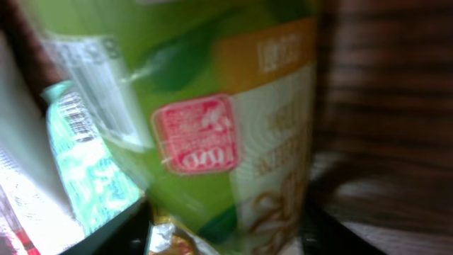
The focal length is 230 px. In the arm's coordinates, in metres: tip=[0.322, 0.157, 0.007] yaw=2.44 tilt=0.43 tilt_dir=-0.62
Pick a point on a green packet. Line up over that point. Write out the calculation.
Green packet: at (191, 69)
Going straight down, the gripper lands at: (223, 210)
Gap right in the image ≈ 0.000 m
Gap up in the image ≈ 0.062 m
Image right, in the arm's axes = (cos(yaw), sin(yaw)) = (cos(2.44), sin(2.44)) = (-0.764, 0.645)
Image up, in the arm's axes = (-sin(yaw), cos(yaw)) = (-0.645, -0.764)
Move = gap right * image right + gap up * image up = 0.000 * (-0.764, 0.645) + 0.062 * (-0.645, -0.764) = (-0.040, -0.047) m
Goal = tip + move = (0.322, 0.157) + (-0.040, -0.047) = (0.282, 0.110) m
Distance to move = sqrt((-0.040)^2 + (-0.047)^2) = 0.062 m
Lined up before the move (within 0.02 m)? 0.062 >= 0.02, so no
